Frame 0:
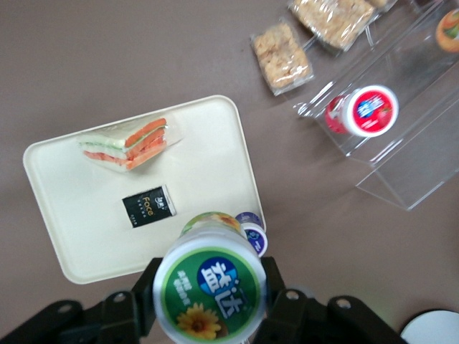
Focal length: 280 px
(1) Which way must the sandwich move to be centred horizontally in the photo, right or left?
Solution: right
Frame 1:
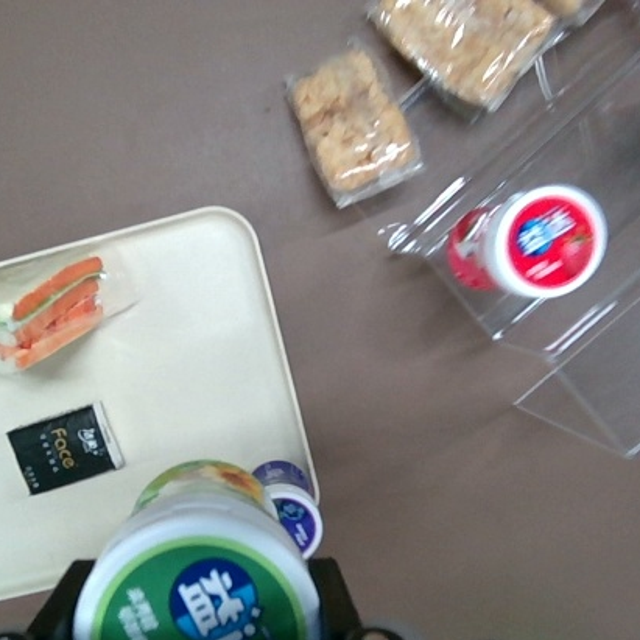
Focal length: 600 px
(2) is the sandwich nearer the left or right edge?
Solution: left
